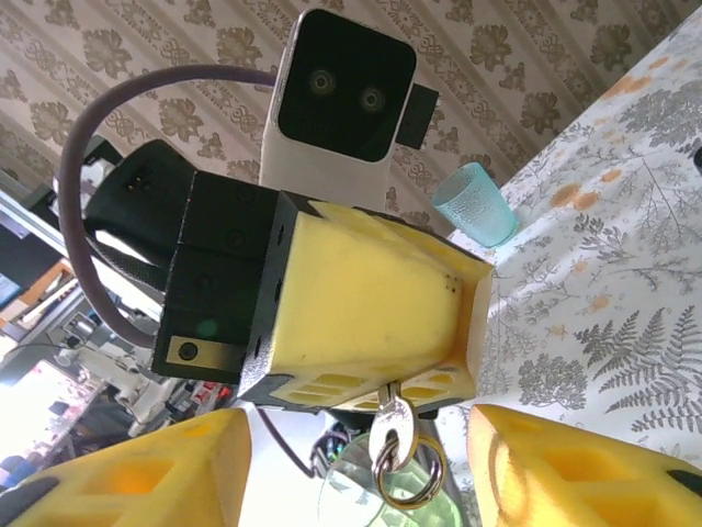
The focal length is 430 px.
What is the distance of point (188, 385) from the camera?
122.0cm

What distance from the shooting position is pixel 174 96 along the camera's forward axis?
0.667 metres

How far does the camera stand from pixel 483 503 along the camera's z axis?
7.5 cm

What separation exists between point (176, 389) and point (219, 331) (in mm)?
1291

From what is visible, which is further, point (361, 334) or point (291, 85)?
point (291, 85)

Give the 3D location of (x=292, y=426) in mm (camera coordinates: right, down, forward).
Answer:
(-95, 251, 656)

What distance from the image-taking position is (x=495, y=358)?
431mm

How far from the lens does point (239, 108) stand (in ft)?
2.233

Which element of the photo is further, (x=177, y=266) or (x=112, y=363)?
(x=112, y=363)

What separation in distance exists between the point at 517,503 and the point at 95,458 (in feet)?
0.218

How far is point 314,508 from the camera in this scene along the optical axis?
18.97 inches

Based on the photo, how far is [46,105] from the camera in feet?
2.162

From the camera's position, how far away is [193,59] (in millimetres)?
648

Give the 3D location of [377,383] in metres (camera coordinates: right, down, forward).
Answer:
(0.005, 0.025, 0.089)

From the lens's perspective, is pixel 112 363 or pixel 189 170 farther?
pixel 112 363

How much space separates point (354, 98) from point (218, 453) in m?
0.117

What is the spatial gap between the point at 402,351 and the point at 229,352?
0.085 metres
